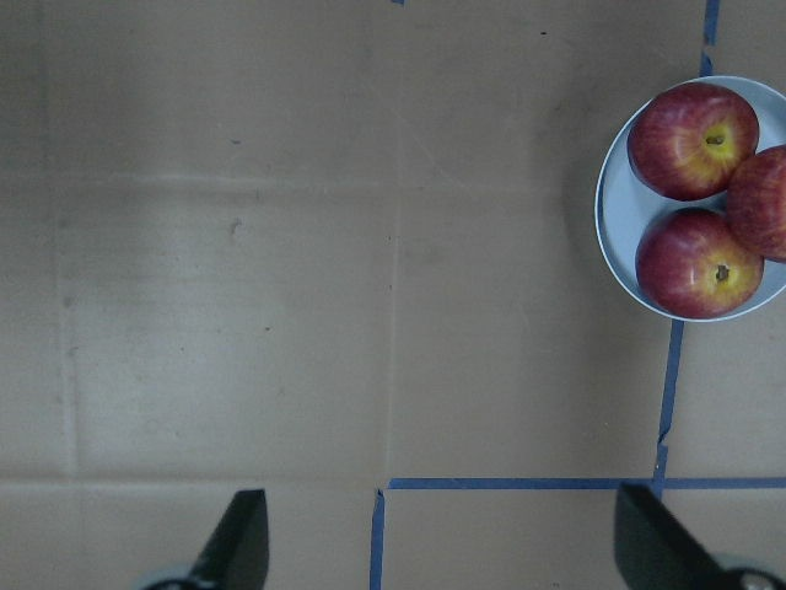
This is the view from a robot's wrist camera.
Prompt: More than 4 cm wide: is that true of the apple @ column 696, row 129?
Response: yes

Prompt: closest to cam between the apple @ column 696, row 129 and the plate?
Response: Closer: the apple

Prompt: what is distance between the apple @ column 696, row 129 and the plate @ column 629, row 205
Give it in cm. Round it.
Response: Roughly 8 cm.

